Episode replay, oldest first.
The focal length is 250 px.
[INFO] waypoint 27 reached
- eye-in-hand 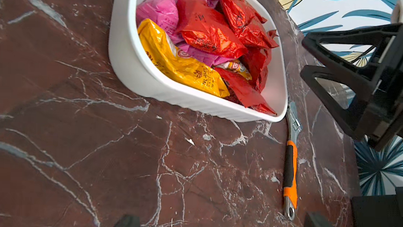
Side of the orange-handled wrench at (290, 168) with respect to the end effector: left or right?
right
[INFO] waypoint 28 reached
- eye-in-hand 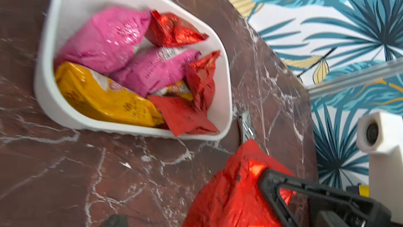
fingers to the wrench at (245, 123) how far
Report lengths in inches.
around 15.8 inches
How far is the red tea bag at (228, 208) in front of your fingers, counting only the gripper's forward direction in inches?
around 2.5 inches
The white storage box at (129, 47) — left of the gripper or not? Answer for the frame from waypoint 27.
yep
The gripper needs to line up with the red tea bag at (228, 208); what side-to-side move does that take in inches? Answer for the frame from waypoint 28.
right 0.2 inches
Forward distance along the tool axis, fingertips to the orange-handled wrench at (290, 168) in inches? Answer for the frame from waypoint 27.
around 9.7 inches
